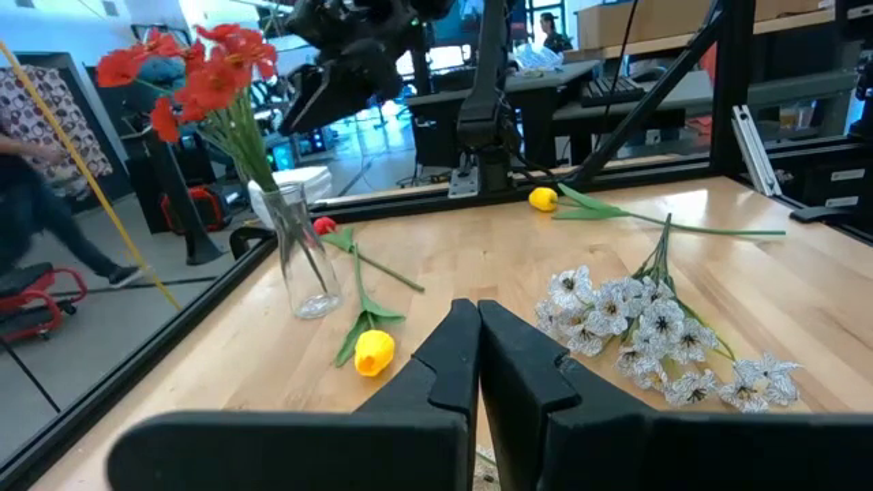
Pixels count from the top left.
Query: What's the span of the vase @ column 307, row 270 along its longest direction?
Result: 147 millimetres
Query: Quick check: width of the yellow bud @ column 374, row 347?
Result: 32 millimetres
Query: Tell me how wide the vase @ column 307, row 270 is.
Result: 47 millimetres
Query: Tell me how far into the scene the yellow bud @ column 374, row 347 sits, measured from the camera.
Result: 365 millimetres
